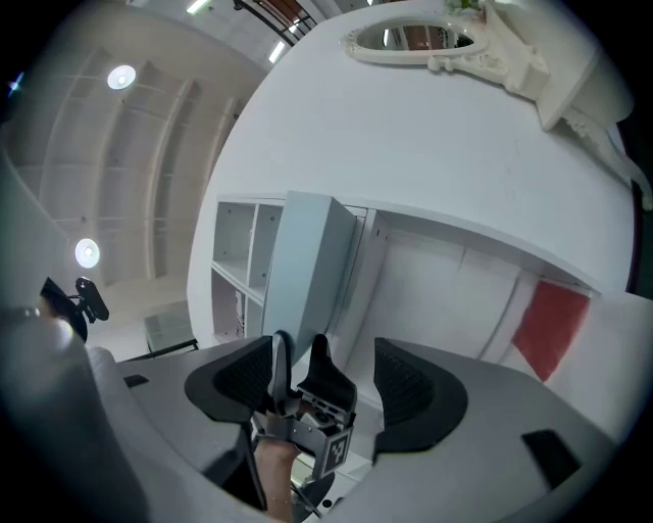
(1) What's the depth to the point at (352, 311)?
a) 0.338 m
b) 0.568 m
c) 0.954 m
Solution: a
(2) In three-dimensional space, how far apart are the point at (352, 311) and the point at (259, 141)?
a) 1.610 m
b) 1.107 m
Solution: b
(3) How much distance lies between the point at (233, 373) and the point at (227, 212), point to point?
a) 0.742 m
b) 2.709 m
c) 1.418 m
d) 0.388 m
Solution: a
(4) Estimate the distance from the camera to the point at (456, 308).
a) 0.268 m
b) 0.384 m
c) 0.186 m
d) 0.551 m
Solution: b
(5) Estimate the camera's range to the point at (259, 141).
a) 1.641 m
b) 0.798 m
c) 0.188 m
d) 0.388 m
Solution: b
